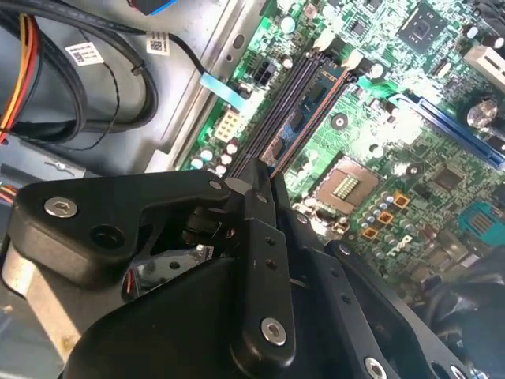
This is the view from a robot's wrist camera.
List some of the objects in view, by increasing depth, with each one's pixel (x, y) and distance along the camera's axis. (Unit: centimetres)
black cable bundle: [57, 10]; 15.9 cm
blue RAM module: [316, 104]; 20.4 cm
blue RAM module: [482, 150]; 22.1 cm
green computer motherboard: [377, 175]; 23.6 cm

